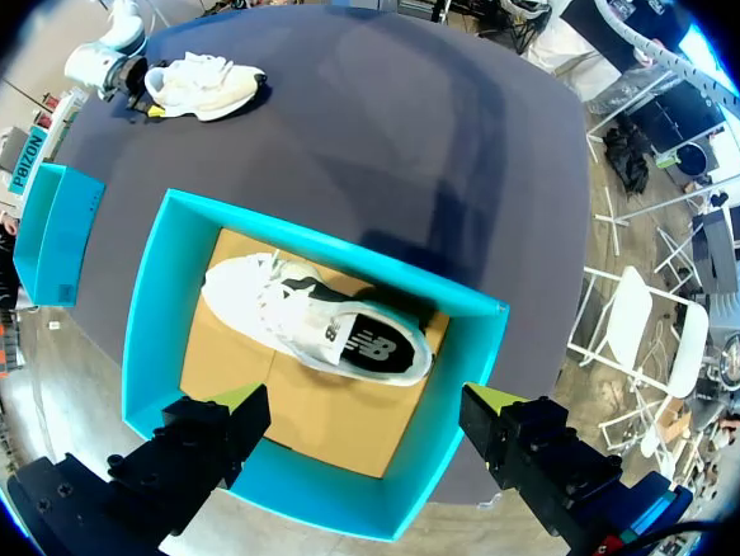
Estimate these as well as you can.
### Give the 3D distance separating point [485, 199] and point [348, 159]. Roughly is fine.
Approximately 22 cm

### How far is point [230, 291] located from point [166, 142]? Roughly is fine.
Approximately 39 cm

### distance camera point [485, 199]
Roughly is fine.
Approximately 38 cm

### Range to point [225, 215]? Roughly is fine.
Approximately 24 cm

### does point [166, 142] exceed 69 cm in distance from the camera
No

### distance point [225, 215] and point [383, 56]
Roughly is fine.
Approximately 45 cm

